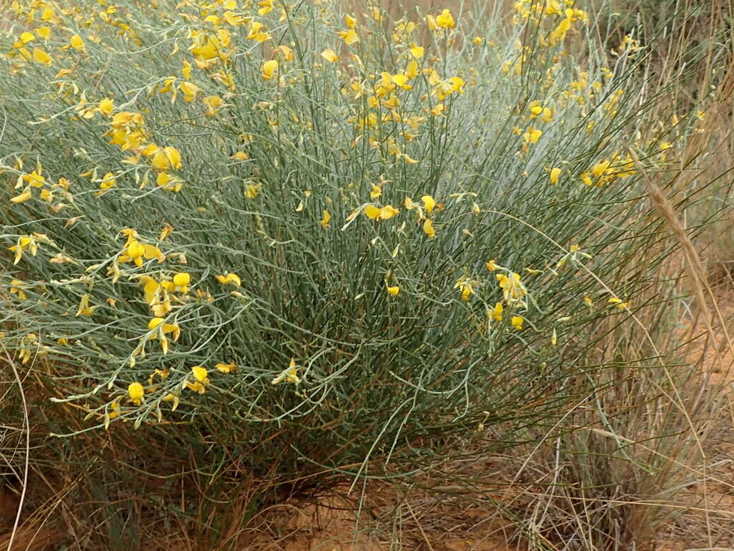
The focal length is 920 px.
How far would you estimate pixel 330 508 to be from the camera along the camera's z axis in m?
2.17

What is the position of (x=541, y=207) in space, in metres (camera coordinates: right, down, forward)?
(0.36, -0.14, 1.95)

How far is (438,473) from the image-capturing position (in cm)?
218

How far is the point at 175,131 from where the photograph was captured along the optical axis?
6.35 feet

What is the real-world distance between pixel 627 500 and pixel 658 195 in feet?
4.29

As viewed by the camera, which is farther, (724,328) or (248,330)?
(248,330)

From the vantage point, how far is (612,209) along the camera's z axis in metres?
2.20

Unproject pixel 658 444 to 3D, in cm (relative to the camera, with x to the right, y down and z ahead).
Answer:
(71, 41, 240)

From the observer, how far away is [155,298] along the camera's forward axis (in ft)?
4.80

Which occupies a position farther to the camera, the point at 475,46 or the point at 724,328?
the point at 475,46

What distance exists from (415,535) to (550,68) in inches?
46.7

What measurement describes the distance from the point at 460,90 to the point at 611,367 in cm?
71

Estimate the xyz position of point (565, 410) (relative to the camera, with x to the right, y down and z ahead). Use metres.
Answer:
(0.44, 0.30, 2.17)

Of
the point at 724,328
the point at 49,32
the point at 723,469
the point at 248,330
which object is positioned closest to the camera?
the point at 724,328

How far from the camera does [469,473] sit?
7.58 ft

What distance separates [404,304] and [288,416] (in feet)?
1.05

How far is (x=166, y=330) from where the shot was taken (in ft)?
5.15

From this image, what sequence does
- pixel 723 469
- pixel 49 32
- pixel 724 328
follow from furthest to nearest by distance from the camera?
pixel 723 469, pixel 49 32, pixel 724 328

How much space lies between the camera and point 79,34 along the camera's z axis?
188cm

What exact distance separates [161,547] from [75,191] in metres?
0.84

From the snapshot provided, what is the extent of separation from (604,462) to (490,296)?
756 mm

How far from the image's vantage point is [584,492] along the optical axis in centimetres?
231

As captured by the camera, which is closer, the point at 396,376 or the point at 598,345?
the point at 396,376
